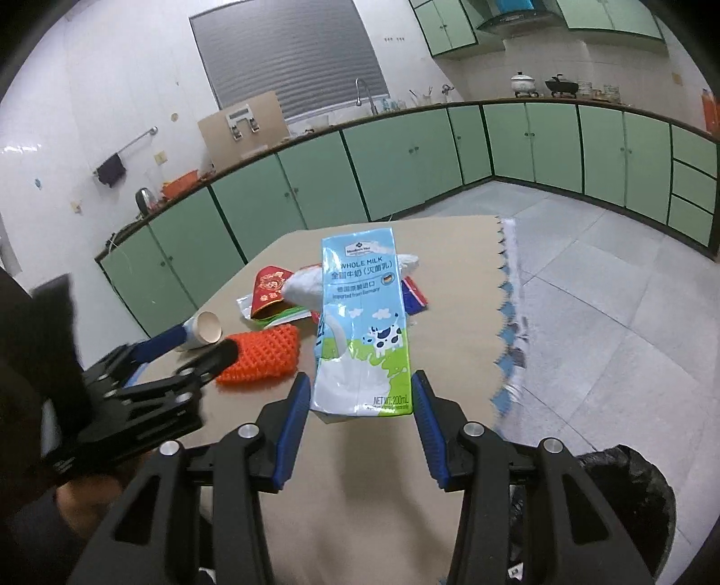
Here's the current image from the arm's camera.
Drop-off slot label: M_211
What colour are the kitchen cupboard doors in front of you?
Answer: green
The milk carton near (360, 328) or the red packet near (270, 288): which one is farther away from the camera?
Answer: the red packet
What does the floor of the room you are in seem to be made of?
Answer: tiles
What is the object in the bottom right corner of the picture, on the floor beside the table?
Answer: a lined trash bin
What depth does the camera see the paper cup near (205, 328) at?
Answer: 15 in
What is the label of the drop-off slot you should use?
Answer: M_211
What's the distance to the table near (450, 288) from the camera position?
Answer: 13 in
